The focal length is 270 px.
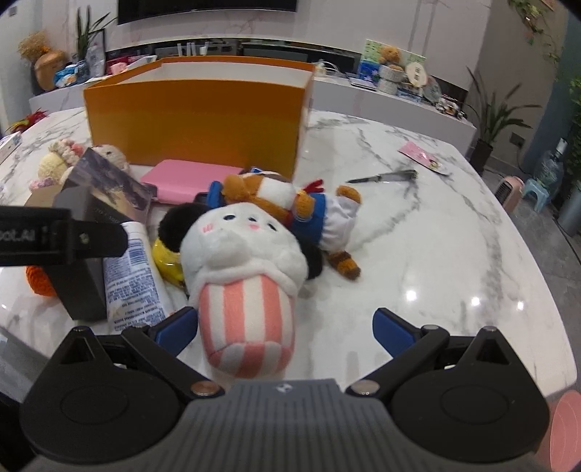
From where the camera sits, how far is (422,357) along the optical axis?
0.226 feet

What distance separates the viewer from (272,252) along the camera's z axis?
0.150m

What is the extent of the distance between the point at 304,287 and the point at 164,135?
237 millimetres

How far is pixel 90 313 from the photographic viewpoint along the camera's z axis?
0.158 metres

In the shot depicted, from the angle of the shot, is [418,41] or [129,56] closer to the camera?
[418,41]

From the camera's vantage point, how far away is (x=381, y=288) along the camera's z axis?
8.74 inches

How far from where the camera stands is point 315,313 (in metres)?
0.199

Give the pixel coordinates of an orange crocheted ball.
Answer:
[38,281]

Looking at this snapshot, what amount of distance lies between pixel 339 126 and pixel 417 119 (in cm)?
117.0

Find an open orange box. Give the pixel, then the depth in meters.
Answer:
[196, 120], 0.264 meters

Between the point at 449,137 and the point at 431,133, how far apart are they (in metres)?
0.133

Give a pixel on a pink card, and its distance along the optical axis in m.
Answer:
(418, 154), 0.436 m

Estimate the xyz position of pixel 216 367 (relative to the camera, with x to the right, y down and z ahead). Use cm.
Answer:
(-3.6, 6.3, 12.7)

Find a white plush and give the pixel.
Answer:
(243, 276)

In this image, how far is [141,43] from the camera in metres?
1.288

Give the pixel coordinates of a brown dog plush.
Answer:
[291,207]

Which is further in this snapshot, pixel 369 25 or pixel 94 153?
pixel 369 25

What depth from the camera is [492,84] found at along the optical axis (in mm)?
1183

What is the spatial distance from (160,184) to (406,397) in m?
0.272

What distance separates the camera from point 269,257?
147 millimetres

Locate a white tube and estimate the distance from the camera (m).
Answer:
(134, 276), 0.176 m

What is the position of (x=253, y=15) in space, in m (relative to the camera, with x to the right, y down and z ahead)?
(-0.198, -1.366, 1.185)

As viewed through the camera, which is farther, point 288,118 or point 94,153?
point 288,118
